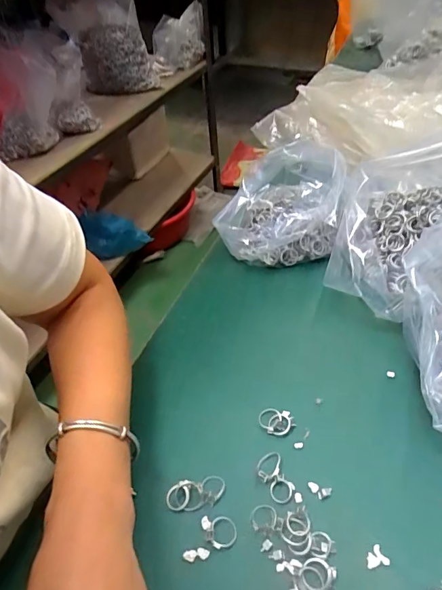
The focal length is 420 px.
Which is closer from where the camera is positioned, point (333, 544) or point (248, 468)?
point (333, 544)

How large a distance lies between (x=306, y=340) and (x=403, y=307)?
0.102 meters

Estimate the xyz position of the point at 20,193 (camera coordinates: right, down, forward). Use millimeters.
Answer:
(-128, -65, 267)

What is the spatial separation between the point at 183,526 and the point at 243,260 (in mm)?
304

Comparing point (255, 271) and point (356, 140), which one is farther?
point (356, 140)

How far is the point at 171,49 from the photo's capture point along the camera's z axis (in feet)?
4.600

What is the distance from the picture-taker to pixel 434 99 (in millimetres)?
726

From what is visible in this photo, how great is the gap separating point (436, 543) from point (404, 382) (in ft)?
0.443

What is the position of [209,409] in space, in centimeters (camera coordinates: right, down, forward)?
(-1.1, 10.6, 38.8)

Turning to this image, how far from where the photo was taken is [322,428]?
365mm

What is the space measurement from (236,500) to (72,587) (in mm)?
144

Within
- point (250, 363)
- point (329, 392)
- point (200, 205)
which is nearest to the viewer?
point (329, 392)

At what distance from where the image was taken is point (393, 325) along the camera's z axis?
42.2 cm

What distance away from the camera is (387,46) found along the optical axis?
1020 mm

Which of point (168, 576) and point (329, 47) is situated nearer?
point (168, 576)

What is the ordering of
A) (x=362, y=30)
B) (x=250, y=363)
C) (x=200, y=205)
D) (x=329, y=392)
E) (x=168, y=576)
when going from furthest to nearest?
(x=200, y=205) → (x=362, y=30) → (x=250, y=363) → (x=329, y=392) → (x=168, y=576)

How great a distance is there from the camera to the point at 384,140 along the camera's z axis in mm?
631

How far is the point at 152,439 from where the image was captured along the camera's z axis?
14.48 inches

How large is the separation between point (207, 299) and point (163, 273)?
116.4 centimetres

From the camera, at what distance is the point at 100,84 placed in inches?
48.48

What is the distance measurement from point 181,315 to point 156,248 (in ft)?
4.007

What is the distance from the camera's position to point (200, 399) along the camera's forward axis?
0.398 m

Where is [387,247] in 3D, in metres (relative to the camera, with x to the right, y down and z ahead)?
(0.189, -0.054, 0.474)
